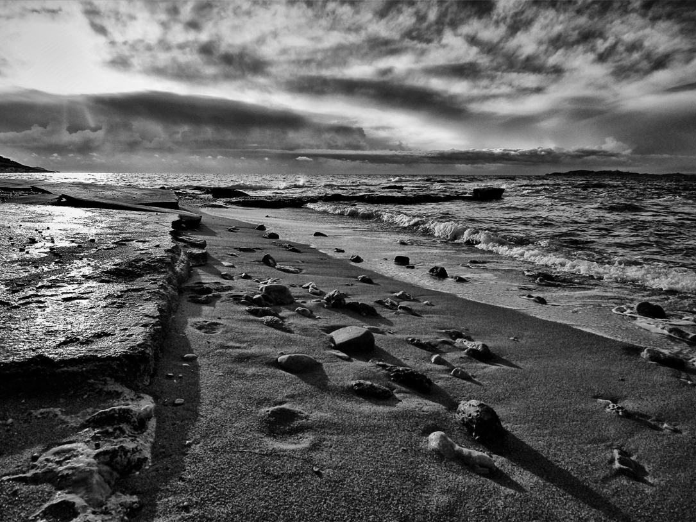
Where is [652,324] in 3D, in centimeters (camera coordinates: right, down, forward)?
(330, 69, 409)

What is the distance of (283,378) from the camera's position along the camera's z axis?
2.30 metres

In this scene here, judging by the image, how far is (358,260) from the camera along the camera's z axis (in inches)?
267

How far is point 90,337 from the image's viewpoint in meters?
2.01

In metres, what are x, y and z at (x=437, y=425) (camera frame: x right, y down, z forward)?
(0.48, 0.88, 2.03)

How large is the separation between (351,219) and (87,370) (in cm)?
1375

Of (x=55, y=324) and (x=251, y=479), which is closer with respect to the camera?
(x=251, y=479)

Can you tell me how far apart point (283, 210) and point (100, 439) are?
17.9 metres

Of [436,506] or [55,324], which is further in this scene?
[55,324]

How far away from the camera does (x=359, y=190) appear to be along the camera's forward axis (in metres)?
31.9

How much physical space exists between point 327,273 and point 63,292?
338cm

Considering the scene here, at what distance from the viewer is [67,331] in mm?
2032

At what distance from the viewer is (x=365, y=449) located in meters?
1.75

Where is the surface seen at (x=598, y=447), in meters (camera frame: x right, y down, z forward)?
(1.32, 0.98, 1.99)

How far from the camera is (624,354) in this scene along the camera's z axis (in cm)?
321

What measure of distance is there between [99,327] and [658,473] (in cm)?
301

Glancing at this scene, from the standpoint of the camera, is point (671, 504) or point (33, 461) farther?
point (671, 504)

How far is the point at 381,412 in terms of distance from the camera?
2068 mm

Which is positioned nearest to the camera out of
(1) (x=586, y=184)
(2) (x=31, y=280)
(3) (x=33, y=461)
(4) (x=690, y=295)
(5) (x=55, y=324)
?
(3) (x=33, y=461)

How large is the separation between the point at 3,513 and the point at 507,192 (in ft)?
115

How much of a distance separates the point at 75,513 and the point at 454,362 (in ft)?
7.74

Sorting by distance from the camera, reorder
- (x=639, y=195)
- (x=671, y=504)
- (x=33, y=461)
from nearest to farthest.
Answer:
(x=33, y=461) → (x=671, y=504) → (x=639, y=195)

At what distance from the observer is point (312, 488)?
1.48 meters
